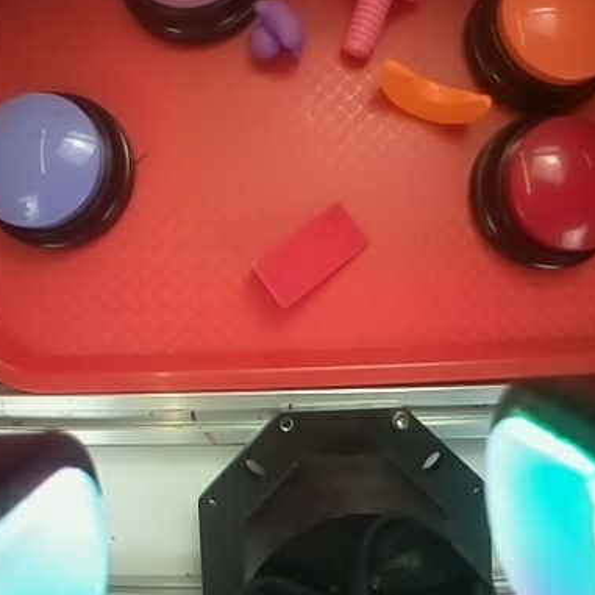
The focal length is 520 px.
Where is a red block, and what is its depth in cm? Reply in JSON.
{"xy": [309, 255], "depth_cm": 28.0}
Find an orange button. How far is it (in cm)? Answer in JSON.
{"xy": [561, 21], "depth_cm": 26.0}
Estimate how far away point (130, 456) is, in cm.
28.4
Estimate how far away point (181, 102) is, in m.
0.29
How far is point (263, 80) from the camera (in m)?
0.29
